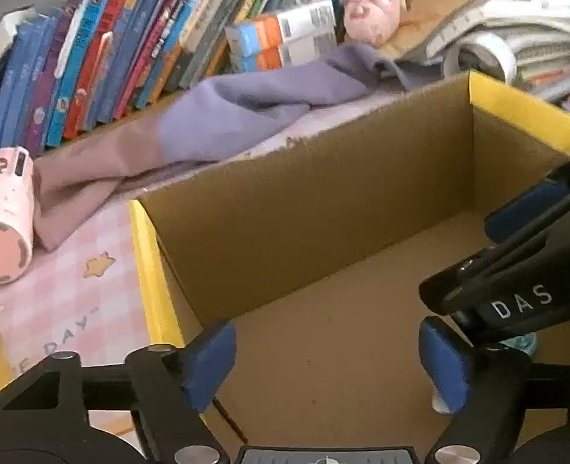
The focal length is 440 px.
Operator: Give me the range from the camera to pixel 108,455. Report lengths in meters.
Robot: 0.060
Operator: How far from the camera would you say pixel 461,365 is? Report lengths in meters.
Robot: 0.090
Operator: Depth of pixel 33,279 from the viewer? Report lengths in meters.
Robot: 0.418
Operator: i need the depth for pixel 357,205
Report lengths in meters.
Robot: 0.299
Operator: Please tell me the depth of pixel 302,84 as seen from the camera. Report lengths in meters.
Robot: 0.549
